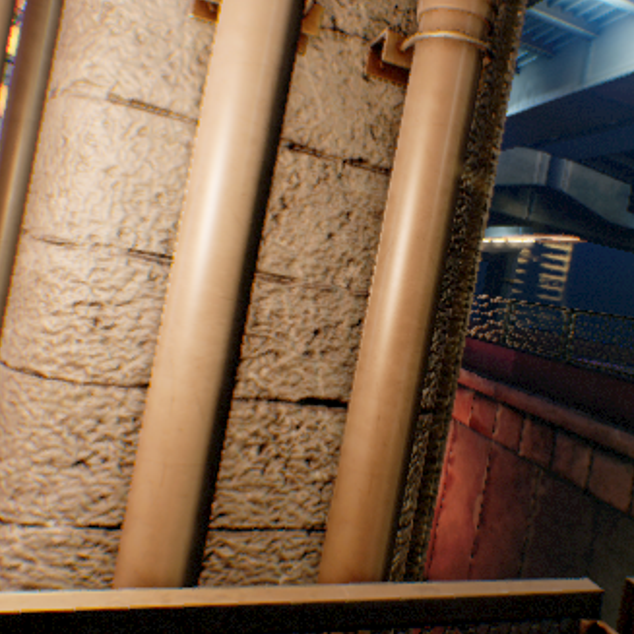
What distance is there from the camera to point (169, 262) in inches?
74.7

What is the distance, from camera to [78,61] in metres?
1.85

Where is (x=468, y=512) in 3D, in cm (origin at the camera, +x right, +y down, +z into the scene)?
(401, 507, 1593)

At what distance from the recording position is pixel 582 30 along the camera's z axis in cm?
1408

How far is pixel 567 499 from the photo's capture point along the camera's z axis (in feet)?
40.4

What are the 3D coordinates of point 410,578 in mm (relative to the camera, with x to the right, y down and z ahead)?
(483, 1295, 3106)

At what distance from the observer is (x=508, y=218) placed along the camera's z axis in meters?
27.9

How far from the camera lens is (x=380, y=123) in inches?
78.9

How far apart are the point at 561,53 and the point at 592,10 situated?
2183 mm

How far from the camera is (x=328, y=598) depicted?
143 cm

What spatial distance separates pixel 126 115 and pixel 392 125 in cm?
80

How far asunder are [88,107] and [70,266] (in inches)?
17.5

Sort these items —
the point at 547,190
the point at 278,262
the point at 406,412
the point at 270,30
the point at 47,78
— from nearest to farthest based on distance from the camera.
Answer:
the point at 270,30, the point at 406,412, the point at 278,262, the point at 47,78, the point at 547,190

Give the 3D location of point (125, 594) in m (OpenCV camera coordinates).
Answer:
(-0.37, 0.55, 1.36)

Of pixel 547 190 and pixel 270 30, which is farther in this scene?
pixel 547 190

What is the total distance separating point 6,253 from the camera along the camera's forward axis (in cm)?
319

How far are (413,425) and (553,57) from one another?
17.0m

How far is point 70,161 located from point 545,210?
2885 centimetres

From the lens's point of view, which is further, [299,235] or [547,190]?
[547,190]

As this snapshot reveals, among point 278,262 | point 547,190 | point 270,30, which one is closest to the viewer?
point 270,30

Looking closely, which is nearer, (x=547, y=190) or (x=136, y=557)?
(x=136, y=557)

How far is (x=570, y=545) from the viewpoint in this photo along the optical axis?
12.0m

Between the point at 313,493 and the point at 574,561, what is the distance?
38.9ft
